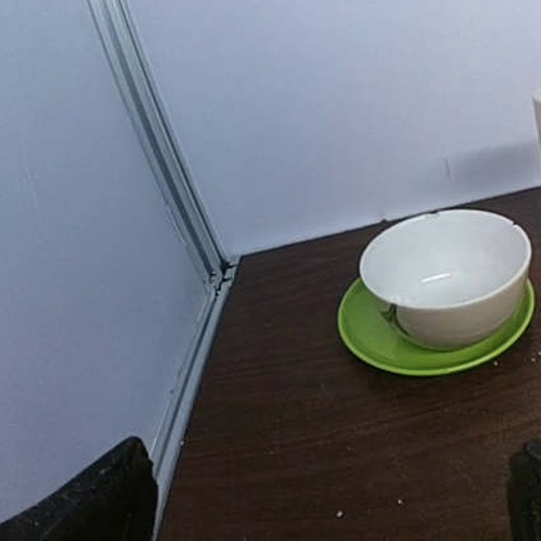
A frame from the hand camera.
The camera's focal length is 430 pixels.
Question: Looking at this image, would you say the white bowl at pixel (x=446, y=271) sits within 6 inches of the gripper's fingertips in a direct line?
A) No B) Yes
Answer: A)

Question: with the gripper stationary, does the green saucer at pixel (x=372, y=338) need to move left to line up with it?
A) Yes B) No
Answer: A)

